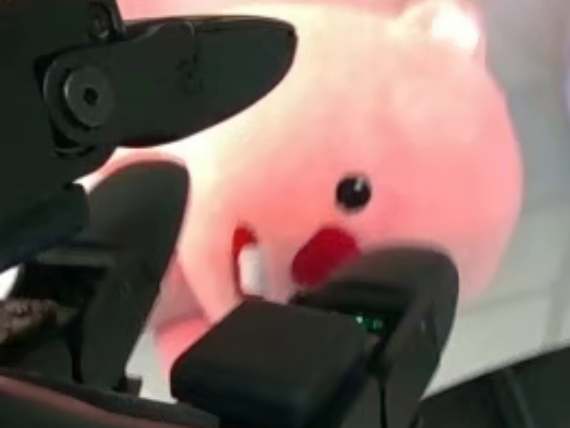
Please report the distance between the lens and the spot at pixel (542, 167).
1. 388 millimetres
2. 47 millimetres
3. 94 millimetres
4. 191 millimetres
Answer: 1
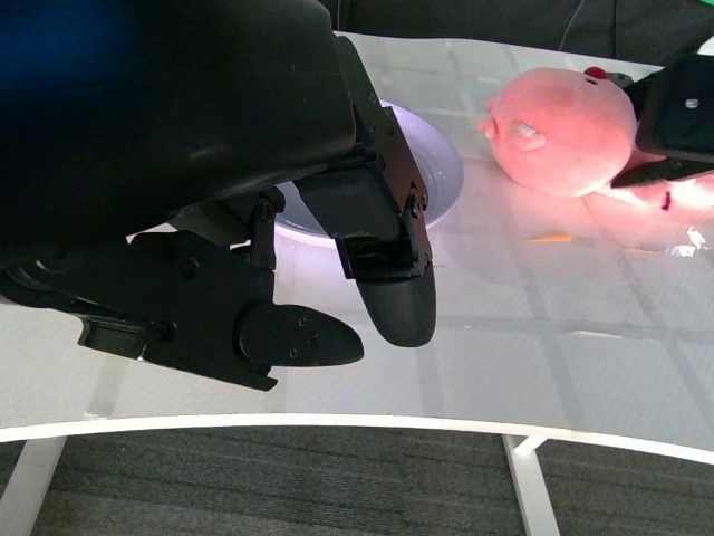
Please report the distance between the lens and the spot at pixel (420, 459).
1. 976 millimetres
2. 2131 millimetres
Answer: 1
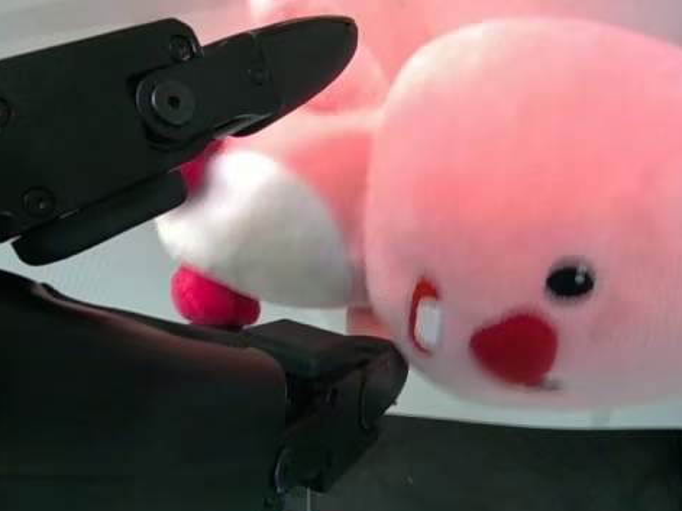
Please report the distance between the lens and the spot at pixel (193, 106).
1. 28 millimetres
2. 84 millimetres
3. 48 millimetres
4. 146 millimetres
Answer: 2
